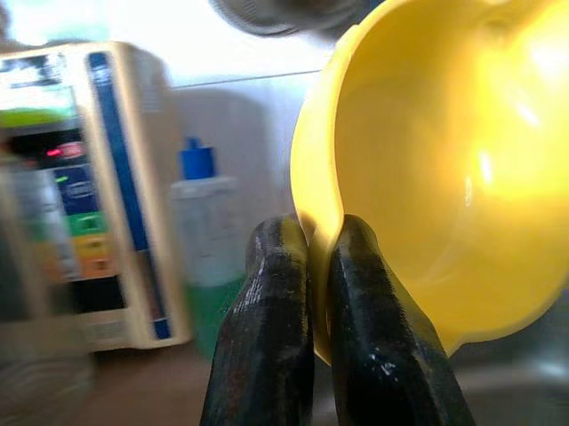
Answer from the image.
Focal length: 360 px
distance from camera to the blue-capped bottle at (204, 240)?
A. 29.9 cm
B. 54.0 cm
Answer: A.
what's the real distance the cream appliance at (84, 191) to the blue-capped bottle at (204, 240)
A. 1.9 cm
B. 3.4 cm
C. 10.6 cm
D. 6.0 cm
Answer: C.
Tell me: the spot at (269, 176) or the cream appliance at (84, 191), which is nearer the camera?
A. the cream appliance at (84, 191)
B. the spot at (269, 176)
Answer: A.
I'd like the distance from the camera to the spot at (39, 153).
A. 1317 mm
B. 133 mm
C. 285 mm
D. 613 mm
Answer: C.
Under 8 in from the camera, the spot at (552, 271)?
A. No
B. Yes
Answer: B.
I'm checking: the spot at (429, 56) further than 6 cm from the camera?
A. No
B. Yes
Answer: B.
